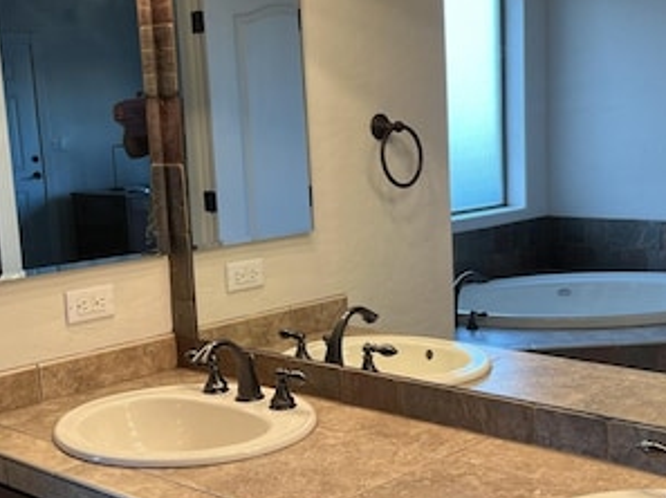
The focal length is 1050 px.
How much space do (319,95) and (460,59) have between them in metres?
0.40

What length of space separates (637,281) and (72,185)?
1252 mm

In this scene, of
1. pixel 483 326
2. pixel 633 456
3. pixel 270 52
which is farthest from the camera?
pixel 270 52

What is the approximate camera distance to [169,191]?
253 centimetres

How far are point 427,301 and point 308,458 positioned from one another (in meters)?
0.43

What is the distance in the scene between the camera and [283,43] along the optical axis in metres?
2.34

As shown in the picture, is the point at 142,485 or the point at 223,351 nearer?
the point at 142,485

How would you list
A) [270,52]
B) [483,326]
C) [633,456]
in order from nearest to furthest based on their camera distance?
[633,456]
[483,326]
[270,52]

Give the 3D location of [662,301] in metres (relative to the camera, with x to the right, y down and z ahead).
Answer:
(0.56, 0.09, 1.73)

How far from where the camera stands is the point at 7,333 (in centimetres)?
227

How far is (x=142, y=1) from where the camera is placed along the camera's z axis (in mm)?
2461

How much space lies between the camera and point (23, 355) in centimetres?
230

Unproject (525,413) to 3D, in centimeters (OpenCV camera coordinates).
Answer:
(35, 30, 185)

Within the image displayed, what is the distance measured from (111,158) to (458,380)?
3.22 feet

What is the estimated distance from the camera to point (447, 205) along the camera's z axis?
206 cm

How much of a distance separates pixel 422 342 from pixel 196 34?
901 millimetres

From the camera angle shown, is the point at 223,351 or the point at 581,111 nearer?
the point at 581,111

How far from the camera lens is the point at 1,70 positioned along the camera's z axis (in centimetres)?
222

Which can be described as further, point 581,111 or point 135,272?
point 135,272

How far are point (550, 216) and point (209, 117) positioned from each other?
2.95ft

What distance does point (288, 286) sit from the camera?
2385 millimetres

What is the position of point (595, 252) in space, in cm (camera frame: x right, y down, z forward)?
(47, 1, 186)

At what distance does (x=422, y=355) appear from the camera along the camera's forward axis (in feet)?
6.89
